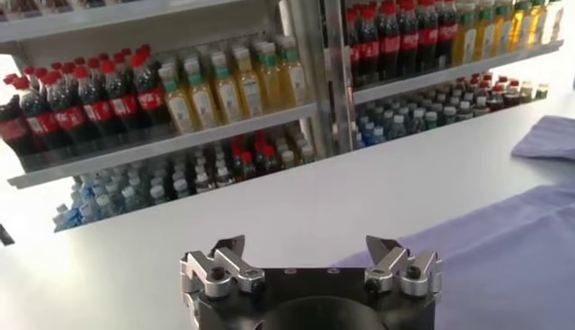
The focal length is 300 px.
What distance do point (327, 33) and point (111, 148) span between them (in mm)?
686

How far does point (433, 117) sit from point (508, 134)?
0.71 meters

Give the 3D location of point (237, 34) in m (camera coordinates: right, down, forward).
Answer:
(-0.202, -0.513, 1.132)

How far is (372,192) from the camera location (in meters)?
0.35

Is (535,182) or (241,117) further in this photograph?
(241,117)

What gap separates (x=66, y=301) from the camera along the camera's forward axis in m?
0.27

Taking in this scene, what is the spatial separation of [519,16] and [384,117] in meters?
0.56

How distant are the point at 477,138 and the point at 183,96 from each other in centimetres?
73.2

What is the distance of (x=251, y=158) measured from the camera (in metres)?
0.99

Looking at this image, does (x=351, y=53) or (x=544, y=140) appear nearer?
(x=544, y=140)

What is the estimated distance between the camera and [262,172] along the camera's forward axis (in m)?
1.00

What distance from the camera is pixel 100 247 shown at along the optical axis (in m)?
0.34

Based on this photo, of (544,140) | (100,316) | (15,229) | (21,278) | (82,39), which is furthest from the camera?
(82,39)

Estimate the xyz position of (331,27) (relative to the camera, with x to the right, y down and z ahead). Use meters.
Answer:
(0.106, -0.362, 0.758)

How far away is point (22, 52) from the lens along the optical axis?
98.5cm

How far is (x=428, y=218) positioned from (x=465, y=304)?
9.8 centimetres

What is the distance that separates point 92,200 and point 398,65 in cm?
109.8

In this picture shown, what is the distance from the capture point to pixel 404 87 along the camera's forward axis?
98.8 centimetres

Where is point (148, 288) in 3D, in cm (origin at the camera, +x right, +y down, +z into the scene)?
(-13.1, 11.2, 27.1)

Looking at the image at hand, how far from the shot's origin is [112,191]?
94.0cm

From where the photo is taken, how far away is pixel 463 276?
231mm

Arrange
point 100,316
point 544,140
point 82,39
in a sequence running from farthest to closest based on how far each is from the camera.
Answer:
1. point 82,39
2. point 544,140
3. point 100,316

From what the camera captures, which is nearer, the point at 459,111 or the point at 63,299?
the point at 63,299
